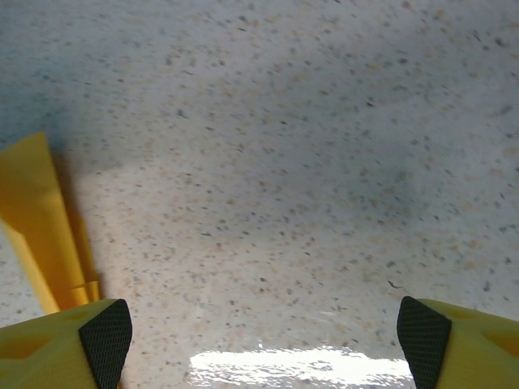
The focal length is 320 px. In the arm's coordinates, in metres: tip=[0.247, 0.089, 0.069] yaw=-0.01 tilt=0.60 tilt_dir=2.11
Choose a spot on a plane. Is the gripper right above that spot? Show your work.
Plane: at (40, 219)
Where the gripper would land: (308, 276)
Offset right in the picture ≈ -0.155 m
Offset up in the picture ≈ 0.027 m
Picture right, in the arm's axes = (cos(yaw), sin(yaw)) = (cos(-0.01), sin(-0.01)) = (1.000, -0.010)
Picture up, in the arm's axes = (-sin(yaw), cos(yaw)) = (0.010, 1.000)
Move = offset right × picture right + offset up × picture up = -0.155 × (1.000, -0.010) + 0.027 × (0.010, 1.000) = (-0.155, 0.029) m
Target = tip + move = (0.247, 0.089) + (-0.155, 0.029) = (0.092, 0.118) m
Distance to move = √((-0.155)² + 0.029²) = 0.158 m
Lined up (within 0.02 m)? 0.158 ≥ 0.02, so no
